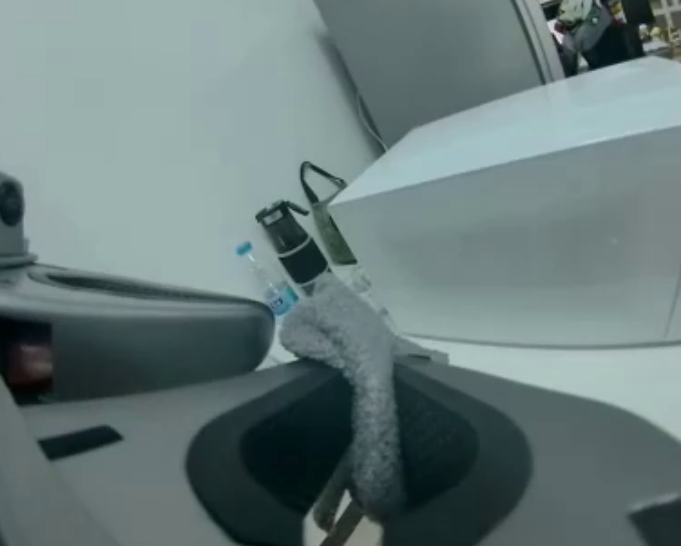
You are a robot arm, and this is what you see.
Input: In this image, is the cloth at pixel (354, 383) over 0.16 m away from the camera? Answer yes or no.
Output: no
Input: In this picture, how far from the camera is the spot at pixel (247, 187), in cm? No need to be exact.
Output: 64 cm
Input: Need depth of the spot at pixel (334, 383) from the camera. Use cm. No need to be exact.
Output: 9 cm
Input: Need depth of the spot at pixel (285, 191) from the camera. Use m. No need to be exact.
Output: 0.71 m
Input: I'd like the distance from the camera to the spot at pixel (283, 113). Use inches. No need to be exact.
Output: 27 in
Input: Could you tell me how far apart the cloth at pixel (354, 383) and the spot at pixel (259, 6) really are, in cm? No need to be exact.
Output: 104 cm
